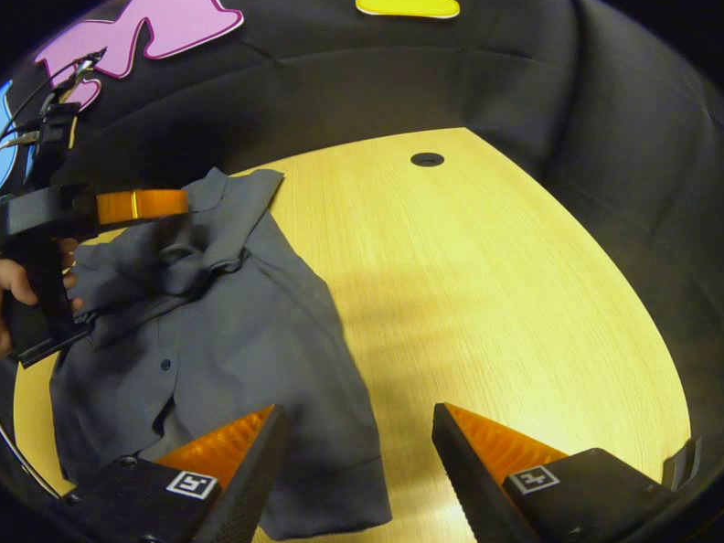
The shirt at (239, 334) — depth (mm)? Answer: 261 mm.
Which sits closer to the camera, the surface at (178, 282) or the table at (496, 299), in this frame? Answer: The table at (496, 299).
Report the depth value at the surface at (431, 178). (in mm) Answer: 395 mm.
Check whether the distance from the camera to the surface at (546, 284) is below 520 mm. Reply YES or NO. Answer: YES.
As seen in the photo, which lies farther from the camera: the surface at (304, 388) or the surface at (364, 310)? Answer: The surface at (364, 310).
